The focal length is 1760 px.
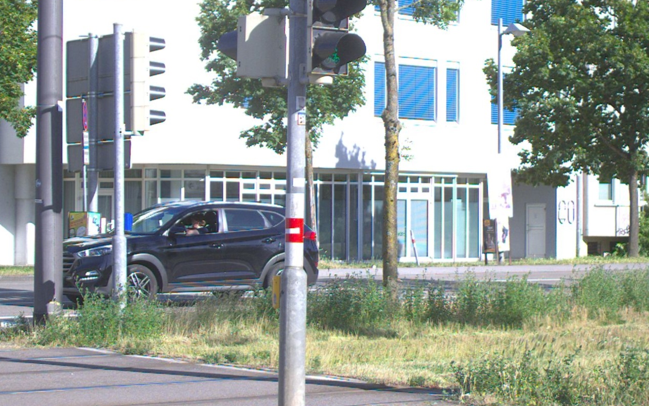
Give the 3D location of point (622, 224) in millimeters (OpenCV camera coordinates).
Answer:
(10943, 804, 64840)

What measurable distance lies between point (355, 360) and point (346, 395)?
99.6 inches

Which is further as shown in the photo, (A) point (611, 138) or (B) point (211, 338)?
(A) point (611, 138)

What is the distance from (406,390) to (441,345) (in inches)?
148

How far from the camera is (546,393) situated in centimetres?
1291

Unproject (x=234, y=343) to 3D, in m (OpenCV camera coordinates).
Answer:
(-0.96, 1.49, 18.85)

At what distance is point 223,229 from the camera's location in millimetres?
27520

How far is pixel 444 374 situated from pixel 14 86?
96.8ft

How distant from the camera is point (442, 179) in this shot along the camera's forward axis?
213 feet

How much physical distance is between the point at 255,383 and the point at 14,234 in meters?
38.5

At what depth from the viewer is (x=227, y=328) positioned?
19.4 m

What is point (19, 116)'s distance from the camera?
1774 inches

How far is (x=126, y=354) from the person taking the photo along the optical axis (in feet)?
59.2

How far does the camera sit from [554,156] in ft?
160

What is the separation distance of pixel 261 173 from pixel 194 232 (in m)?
26.1

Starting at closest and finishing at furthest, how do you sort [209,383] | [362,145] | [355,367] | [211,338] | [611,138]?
[209,383] → [355,367] → [211,338] → [611,138] → [362,145]

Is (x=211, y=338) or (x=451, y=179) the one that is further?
(x=451, y=179)

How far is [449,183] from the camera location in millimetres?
57730

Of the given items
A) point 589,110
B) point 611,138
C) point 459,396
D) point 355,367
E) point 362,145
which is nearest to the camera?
point 459,396

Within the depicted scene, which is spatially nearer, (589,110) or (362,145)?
(589,110)

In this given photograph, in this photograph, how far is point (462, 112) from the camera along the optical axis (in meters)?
57.9

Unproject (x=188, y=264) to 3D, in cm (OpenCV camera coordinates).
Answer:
(-206, 93, 2679)

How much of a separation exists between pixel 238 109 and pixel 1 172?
7.33 meters
